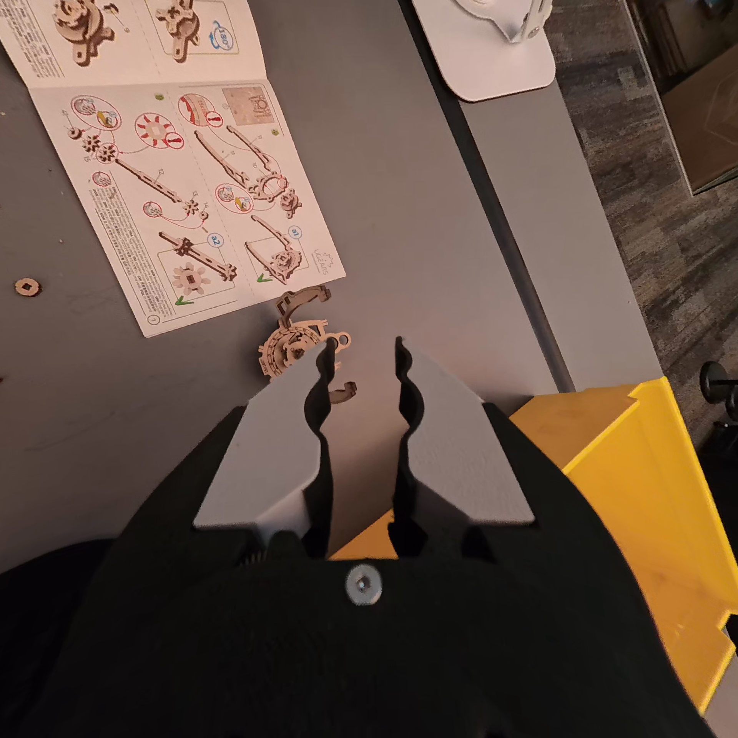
**which is deeper pixel (53, 159) or pixel (519, 136)
Format: JSON**
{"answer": "pixel (519, 136)"}

**camera to pixel (417, 547) distance pls
Measure in cm. Format: JSON**
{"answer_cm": 21.3}

**Determine the additional camera distance of pixel (680, 373) over pixel (395, 532). Measure in cm. Format: JSON**
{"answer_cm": 145.8}

